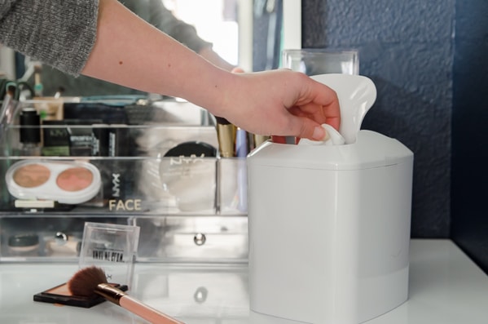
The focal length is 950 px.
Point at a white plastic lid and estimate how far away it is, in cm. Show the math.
Location: (334, 153)
Edge pixels: (248, 158), (411, 152)
Span in the image = √((411 − 248)² + (158 − 152)²) = 163 px
Physical span ≈ 15.1 cm
Distance from the camera = focal length × physical span ÷ span in the image = 950 × 15.1 ÷ 163 = 88.0 cm
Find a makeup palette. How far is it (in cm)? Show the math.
Location: (54, 180)
Edge pixels: (5, 179), (101, 182)
Span in the image = √((101 − 5)² + (182 − 179)²) = 96 px
Physical span ≈ 10.9 cm
Distance from the camera = focal length × physical span ÷ span in the image = 950 × 10.9 ÷ 96 = 107.9 cm
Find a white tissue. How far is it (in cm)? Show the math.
Location: (328, 139)
Edge pixels: (298, 143), (341, 135)
Span in the image = √((341 − 298)² + (143 − 135)²) = 44 px
Physical span ≈ 4.2 cm
Distance from the camera = focal length × physical span ÷ span in the image = 950 × 4.2 ÷ 44 = 90.7 cm
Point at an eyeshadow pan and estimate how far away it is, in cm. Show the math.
Location: (74, 179)
Edge pixels: (56, 182), (92, 176)
Span in the image = √((92 − 56)² + (182 − 176)²) = 36 px
Physical span ≈ 4.1 cm
Distance from the camera = focal length × physical span ÷ span in the image = 950 × 4.1 ÷ 36 = 108.2 cm
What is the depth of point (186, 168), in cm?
106.6
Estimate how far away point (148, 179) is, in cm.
107.4
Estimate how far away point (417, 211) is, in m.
1.195
